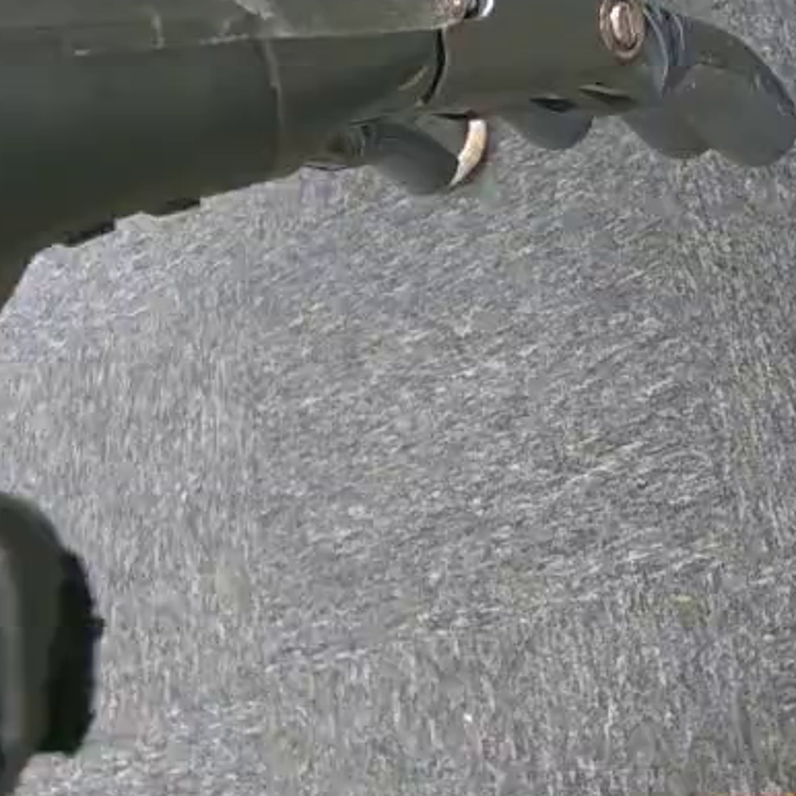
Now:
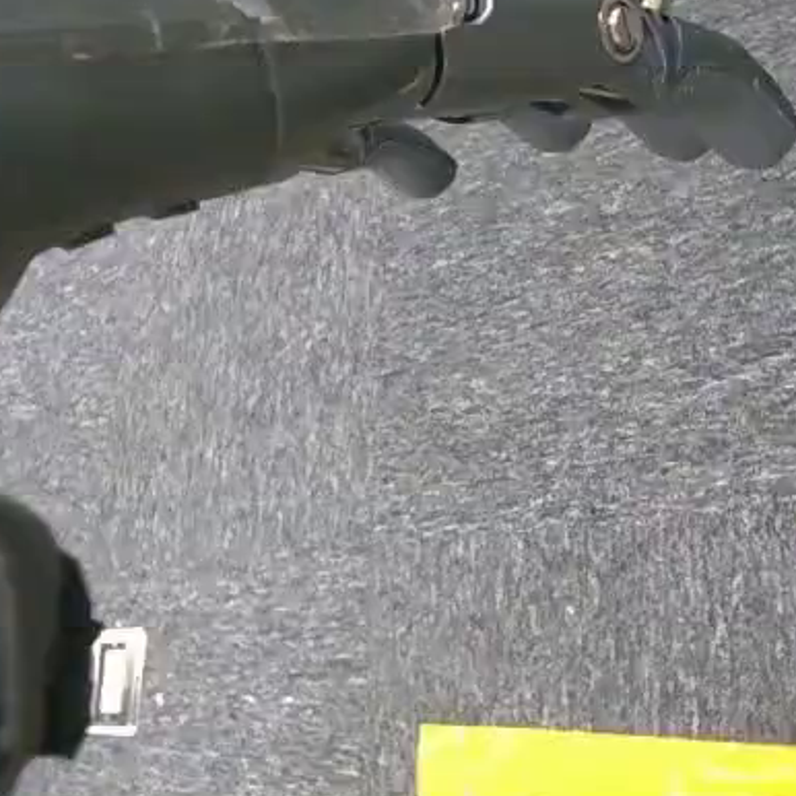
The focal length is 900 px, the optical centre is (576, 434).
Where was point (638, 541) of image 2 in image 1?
[524, 638]
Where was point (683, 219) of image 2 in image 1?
[530, 332]
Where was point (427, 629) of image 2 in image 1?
[329, 764]
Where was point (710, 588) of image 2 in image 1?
[597, 672]
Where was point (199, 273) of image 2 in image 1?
[64, 441]
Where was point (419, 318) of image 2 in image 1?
[292, 456]
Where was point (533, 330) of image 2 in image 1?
[403, 453]
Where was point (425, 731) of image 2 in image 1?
out of view
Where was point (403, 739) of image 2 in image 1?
out of view
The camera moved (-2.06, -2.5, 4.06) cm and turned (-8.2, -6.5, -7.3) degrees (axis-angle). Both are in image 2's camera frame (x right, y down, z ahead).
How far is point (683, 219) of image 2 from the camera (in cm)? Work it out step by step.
Match in image 1: (530, 332)
Lens distortion: small
Without the rotation = (530, 332) rotated by (8.2, 6.5, 7.3) degrees = (654, 200)
Shift in x = 654 - 683 = -29 px
Pixels from centre = 654 - 576 = 78 px
Depth = (focal length * move right - pixels from centre * move ahead) / shift = (900 * (-2.06) - 78 * 4.06) / (-29) = (-1854 - 316.68) / (-29) = -2170.68 / (-29) = 74.9 cm
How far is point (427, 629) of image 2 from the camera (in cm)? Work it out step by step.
Match in image 1: (329, 764)
Lens distortion: small
Without the rotation = (329, 764) rotated by (8.2, 6.5, 7.3) degrees = (414, 593)
Shift in y = 593 - 629 = -36 px
Pixels from centre = 593 - 434 = 159 px
Depth = (focal length * move down - pixels from centre * move ahead) / shift = (900 * (-2.5) - 159 * 4.06) / (-36) = (-2250 - 645.54) / (-36) = -2895.54 / (-36) = 80.4 cm
